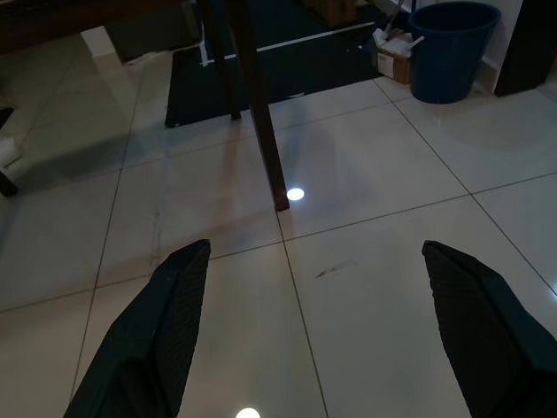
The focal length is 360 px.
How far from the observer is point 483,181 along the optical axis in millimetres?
1031

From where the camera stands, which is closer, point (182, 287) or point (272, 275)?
point (182, 287)

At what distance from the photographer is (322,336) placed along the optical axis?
822mm

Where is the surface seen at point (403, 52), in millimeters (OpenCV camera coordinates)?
(479, -600, 1387)

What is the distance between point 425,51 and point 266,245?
0.852 metres

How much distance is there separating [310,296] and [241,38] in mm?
603

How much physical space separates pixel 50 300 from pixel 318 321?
2.496 ft

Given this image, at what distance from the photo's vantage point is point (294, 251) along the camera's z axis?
98.7 cm

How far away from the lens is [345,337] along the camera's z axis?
0.811 meters

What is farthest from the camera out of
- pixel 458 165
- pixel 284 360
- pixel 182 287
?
pixel 458 165

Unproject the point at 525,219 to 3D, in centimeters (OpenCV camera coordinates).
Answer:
(63.1, 2.6, 92.4)

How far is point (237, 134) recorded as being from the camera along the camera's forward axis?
4.614ft

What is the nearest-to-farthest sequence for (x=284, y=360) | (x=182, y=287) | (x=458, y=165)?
(x=182, y=287) → (x=284, y=360) → (x=458, y=165)

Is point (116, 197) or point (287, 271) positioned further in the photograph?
point (116, 197)

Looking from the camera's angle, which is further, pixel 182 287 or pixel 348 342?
pixel 348 342

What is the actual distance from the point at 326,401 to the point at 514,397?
0.751 m

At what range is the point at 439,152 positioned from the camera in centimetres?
114.1

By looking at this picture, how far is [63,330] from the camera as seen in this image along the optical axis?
0.951 metres

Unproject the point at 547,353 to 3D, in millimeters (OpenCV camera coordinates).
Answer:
(50, 27, 67)

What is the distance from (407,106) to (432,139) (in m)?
0.214

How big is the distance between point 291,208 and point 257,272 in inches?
9.18

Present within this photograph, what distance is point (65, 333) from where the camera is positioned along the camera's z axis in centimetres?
94.3

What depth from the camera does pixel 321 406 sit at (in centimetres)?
73.0
